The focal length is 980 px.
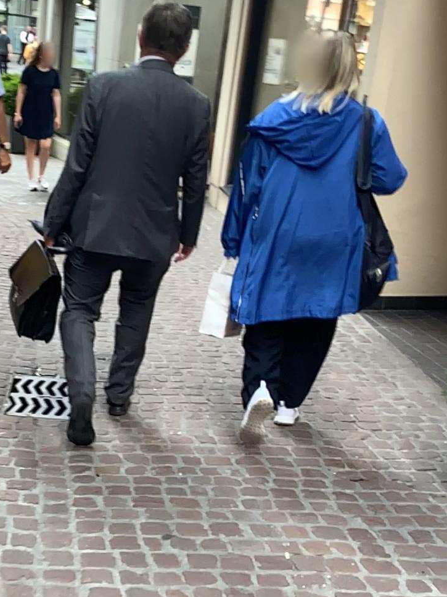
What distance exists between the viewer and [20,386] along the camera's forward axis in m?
4.10

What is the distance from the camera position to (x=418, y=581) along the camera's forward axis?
292cm

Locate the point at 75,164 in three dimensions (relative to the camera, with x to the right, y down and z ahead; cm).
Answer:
(-55, -50, 367)

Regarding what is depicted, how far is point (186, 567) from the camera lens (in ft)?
9.35

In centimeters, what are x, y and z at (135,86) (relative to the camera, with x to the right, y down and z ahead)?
(-32, -76, 360)

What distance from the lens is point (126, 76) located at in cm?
361

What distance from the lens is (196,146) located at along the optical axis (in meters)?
3.79

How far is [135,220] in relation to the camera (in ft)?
12.0

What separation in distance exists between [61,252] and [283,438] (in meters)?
1.18

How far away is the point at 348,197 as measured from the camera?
3.79 m

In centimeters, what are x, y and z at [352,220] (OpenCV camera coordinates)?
(49, -29, 381)

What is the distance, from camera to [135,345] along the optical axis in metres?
3.97

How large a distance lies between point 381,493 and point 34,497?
1.25 m

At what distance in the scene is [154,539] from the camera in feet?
9.88
